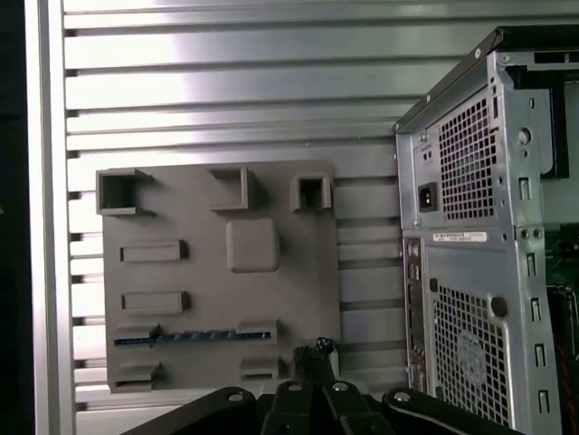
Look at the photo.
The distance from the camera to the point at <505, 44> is 18.1 centimetres.
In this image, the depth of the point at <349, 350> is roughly 34.2 centimetres.
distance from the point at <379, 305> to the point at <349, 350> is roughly 5.1 centimetres
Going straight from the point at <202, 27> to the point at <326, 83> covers 13.4 centimetres.
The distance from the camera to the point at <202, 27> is 34.9 centimetres.
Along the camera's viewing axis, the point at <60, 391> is 33.2 centimetres out.
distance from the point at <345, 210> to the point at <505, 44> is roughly 19.2 centimetres
